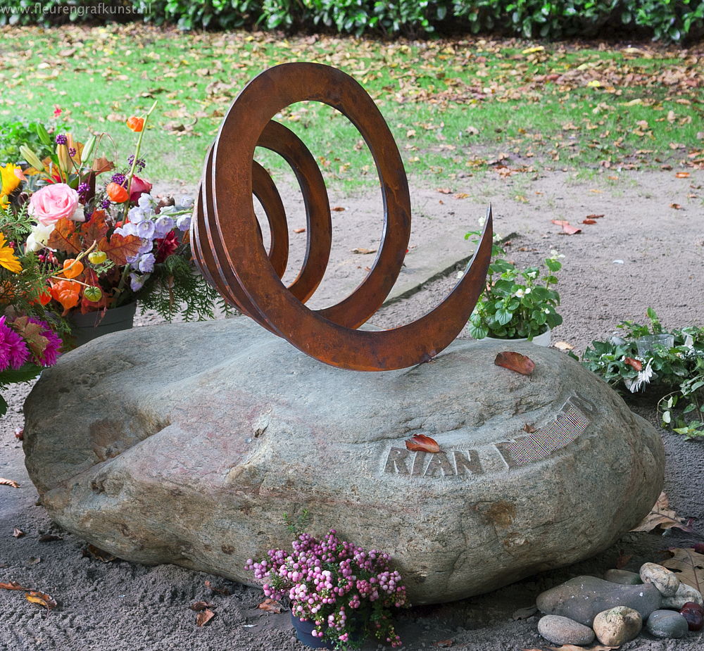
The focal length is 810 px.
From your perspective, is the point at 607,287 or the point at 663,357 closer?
the point at 663,357

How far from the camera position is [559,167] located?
26.5ft

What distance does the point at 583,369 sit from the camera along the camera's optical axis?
9.86 feet

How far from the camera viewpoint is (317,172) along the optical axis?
346 cm

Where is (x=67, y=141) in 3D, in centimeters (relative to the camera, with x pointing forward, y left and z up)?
(399, 140, 91)

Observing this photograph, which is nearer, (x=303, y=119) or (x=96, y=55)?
(x=303, y=119)

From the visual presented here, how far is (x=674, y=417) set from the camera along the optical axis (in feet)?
13.1

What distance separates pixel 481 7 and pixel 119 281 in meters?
9.74

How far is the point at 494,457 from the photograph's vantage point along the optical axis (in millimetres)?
2523

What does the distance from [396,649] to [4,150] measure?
181 inches

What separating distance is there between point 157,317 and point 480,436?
3298mm

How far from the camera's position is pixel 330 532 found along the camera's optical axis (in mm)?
2584

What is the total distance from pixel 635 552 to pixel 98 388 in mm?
2176

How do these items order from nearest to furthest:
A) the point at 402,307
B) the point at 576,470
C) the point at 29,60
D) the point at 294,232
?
the point at 576,470
the point at 402,307
the point at 294,232
the point at 29,60

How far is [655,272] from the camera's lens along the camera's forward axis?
18.7ft

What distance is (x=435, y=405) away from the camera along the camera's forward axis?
271cm

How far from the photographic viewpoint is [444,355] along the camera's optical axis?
3.10 m

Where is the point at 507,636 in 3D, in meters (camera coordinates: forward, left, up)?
(2.54, -0.49, -0.98)

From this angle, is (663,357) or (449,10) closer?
(663,357)

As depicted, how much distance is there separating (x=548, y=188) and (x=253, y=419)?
546 cm

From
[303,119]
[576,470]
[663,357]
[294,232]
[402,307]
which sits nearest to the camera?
[576,470]

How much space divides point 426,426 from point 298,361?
2.06 ft

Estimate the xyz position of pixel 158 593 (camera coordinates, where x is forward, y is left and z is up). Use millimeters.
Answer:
(2865, 688, -952)
